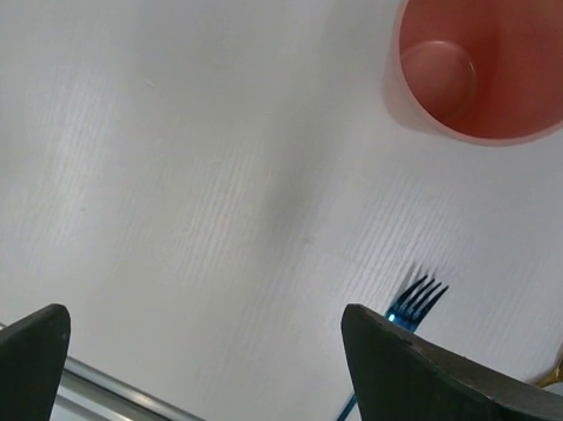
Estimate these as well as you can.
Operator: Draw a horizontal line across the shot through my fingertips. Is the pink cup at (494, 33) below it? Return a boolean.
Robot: False
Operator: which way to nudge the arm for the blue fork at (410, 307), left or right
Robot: Right
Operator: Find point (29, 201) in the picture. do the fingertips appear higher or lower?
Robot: Lower
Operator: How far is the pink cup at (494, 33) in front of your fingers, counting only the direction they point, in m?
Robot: 0.181 m
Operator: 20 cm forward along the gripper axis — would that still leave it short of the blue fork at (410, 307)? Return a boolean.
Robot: False
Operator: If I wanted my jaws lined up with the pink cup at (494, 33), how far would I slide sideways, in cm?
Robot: Right 16.4 cm
